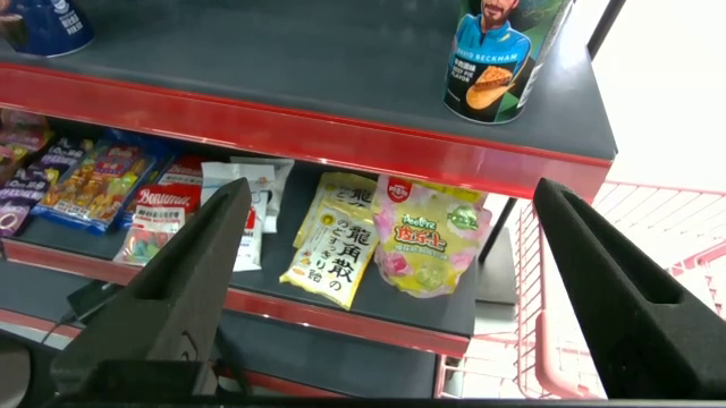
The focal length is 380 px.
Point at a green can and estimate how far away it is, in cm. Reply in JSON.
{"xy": [507, 30], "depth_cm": 23.2}
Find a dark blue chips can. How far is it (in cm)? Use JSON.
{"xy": [47, 30], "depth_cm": 32.8}
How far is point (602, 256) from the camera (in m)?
0.089
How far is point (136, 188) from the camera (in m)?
0.758
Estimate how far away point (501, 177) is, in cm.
29.1
